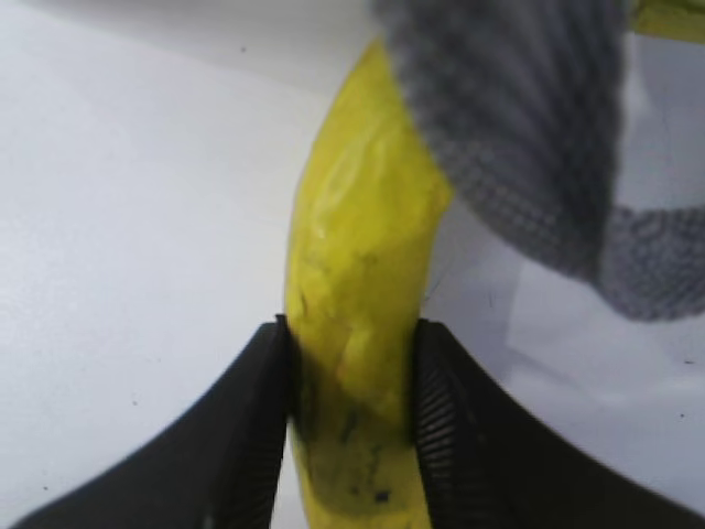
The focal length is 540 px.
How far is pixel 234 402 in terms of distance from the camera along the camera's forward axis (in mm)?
84

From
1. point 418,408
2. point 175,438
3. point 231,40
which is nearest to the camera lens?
point 175,438

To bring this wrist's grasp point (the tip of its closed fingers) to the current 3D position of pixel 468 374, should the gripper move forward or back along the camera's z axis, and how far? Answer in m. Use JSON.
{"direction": "back", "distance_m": 0.028}

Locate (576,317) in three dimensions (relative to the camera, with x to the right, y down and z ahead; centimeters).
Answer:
(6.7, 2.2, 16.4)

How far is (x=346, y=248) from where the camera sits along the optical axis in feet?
0.33

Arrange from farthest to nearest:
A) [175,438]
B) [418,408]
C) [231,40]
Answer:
[231,40] → [418,408] → [175,438]

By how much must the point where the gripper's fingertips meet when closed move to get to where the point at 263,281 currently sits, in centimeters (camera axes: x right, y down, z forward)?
(-2.6, -1.5, 3.7)

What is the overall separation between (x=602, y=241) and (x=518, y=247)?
25 millimetres

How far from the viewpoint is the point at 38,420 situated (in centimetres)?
16.2

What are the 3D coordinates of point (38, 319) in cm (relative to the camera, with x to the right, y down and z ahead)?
(-9.1, 2.1, 15.7)

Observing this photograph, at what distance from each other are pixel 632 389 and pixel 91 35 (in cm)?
18.9

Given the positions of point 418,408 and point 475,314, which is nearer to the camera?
point 418,408

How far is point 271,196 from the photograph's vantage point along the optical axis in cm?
15.5

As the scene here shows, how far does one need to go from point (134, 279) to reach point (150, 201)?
0.076 ft

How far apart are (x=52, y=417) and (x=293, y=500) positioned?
3.01 inches

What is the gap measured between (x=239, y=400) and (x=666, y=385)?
0.477 feet

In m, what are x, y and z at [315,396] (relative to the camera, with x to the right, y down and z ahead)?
(-0.008, 0.029, 0.104)

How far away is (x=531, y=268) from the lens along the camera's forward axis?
0.16 m

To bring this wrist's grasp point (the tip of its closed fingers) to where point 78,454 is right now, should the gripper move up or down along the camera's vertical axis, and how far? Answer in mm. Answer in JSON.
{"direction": "down", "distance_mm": 38}

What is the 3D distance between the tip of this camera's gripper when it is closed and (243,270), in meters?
0.05

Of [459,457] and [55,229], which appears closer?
[459,457]

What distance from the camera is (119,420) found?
16.3 centimetres

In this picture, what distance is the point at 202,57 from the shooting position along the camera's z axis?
14.8 cm

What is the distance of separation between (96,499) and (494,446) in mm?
49

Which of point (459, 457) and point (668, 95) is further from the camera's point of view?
point (668, 95)

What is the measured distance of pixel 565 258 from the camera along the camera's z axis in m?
0.16

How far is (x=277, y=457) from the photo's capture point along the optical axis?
10.2cm
